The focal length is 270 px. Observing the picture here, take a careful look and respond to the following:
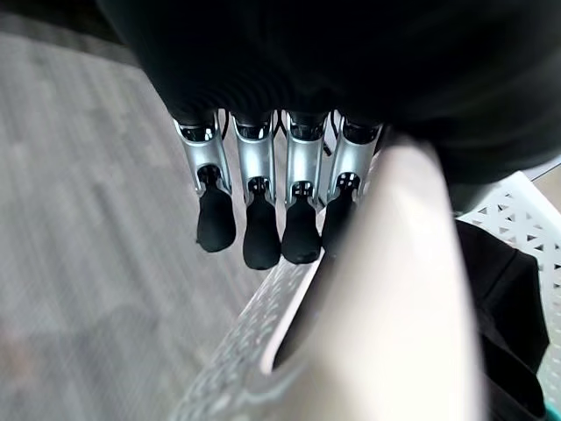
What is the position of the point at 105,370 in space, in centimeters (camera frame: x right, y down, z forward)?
(-35.3, 28.1, 53.5)

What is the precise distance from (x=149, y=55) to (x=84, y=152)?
90.3 centimetres

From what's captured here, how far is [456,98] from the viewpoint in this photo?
61mm

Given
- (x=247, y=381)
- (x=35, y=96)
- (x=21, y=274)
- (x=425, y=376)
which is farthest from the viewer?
(x=35, y=96)

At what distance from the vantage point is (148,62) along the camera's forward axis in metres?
0.067

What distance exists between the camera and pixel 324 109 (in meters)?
0.075

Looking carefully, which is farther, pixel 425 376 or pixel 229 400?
pixel 229 400

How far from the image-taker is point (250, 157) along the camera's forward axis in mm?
123

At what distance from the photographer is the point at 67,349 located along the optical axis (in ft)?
1.697

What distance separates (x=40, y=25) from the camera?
916 millimetres

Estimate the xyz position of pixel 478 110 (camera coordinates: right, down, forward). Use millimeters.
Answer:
(44, -27, 63)

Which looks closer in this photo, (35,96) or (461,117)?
(461,117)

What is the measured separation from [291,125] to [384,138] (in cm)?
4.3

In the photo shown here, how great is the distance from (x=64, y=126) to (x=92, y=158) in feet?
0.399

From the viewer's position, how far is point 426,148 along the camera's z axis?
7.4 centimetres

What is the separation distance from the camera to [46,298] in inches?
21.27

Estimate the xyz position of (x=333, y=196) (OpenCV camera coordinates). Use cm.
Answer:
(2.1, -1.3, 12.3)

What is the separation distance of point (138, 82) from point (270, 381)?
130.0cm

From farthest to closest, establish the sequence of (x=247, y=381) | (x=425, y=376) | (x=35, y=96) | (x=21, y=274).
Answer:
(x=35, y=96)
(x=21, y=274)
(x=247, y=381)
(x=425, y=376)

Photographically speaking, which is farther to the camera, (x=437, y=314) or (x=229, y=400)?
(x=229, y=400)

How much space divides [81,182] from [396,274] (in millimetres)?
874

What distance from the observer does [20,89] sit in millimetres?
756
